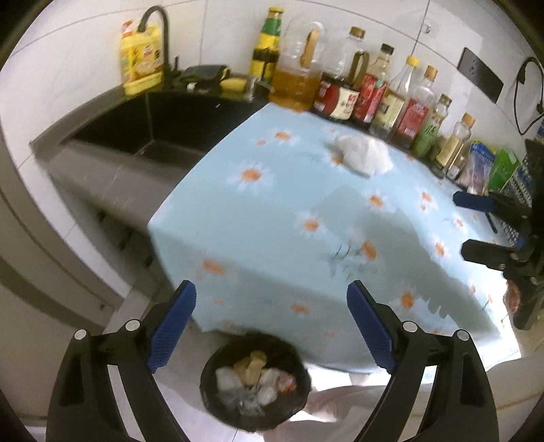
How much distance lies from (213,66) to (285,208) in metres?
0.541

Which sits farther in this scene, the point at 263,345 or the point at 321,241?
the point at 263,345

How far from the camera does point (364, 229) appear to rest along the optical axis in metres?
0.244

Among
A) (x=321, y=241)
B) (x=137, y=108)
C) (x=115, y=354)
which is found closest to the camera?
(x=115, y=354)

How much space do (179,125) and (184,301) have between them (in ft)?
1.983

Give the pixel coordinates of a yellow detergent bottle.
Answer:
(141,65)

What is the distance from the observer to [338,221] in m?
0.243

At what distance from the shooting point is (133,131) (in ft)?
1.621

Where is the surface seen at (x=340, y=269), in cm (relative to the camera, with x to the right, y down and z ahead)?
(6.8, 4.3, 20.2)

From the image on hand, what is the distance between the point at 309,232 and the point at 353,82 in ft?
1.265

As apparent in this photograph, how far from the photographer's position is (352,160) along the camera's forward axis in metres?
0.308

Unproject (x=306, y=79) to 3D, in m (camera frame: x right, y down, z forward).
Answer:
(0.078, -0.343, 0.396)

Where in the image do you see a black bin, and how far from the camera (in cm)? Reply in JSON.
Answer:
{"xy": [255, 388], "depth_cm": 41.9}

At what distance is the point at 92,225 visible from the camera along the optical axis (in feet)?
1.504

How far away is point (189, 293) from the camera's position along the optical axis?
0.318 feet

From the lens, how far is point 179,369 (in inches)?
28.36

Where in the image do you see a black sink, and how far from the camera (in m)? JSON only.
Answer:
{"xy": [163, 119], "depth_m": 0.528}

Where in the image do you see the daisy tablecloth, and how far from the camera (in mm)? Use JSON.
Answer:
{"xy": [279, 218], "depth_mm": 229}

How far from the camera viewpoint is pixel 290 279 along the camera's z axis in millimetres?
188

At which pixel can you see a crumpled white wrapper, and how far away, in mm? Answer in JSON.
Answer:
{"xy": [362, 155], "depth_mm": 293}

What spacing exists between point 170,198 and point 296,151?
0.679 feet

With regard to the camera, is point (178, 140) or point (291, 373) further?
point (178, 140)
